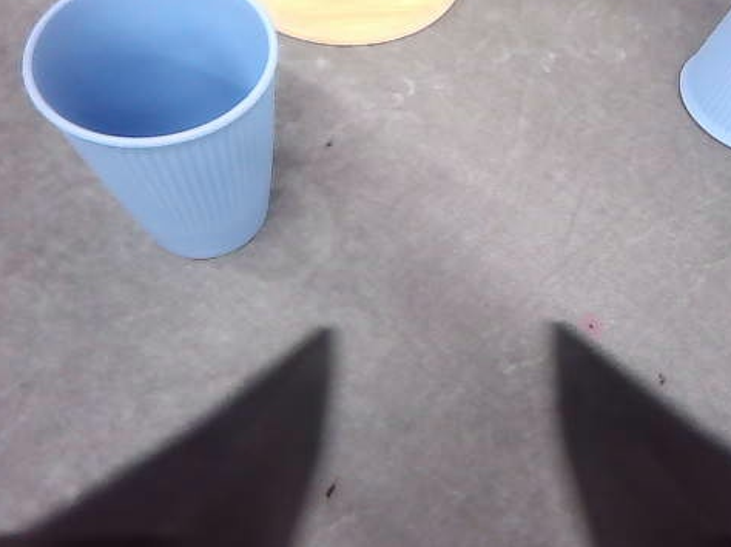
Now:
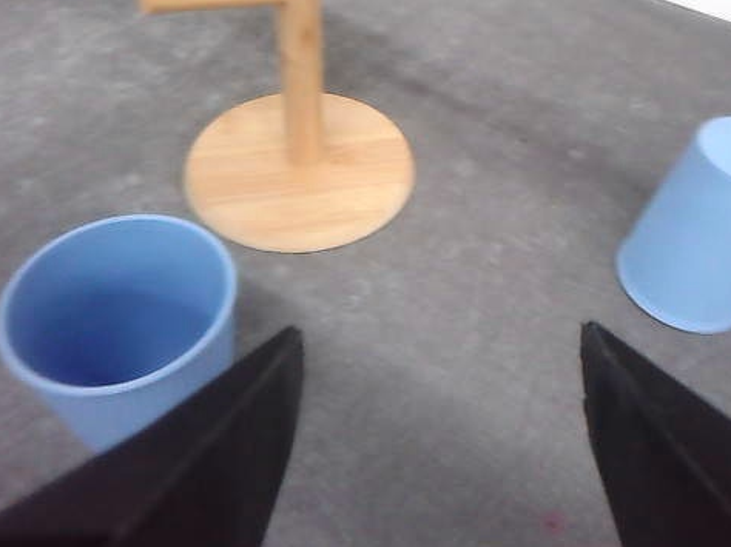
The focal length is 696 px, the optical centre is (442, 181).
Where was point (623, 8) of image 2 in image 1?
out of view
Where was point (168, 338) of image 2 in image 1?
[205, 114]
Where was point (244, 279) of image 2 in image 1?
[281, 67]
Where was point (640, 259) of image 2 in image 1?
[709, 74]
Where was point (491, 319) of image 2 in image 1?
[540, 127]
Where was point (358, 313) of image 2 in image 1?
[401, 111]
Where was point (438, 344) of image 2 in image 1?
[484, 148]
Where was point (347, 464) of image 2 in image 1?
[387, 254]
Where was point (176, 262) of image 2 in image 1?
[212, 27]
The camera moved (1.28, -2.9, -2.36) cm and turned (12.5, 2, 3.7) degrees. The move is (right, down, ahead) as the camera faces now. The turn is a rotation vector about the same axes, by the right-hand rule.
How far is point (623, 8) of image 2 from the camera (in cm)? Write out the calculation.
Same point in image 1: out of view, so can't triangulate
Depth ~ 67.9 cm
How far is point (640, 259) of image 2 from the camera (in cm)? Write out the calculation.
Same point in image 1: (709, 74)
Lens distortion: small
Without the rotation = (709, 74) rotated by (-12.5, -2, -3.7) degrees = (676, 211)
Shift in y = 211 - 259 = -48 px
Pixels from centre = 211 - 181 = 30 px
Depth = (focal length * move down - pixels from centre * move ahead) / shift = (696 * (-2.9) - 30 * (-2.36)) / (-48) = (-2018.4 - (-70.8)) / (-48) = -1947.6 / (-48) = 40.6 cm
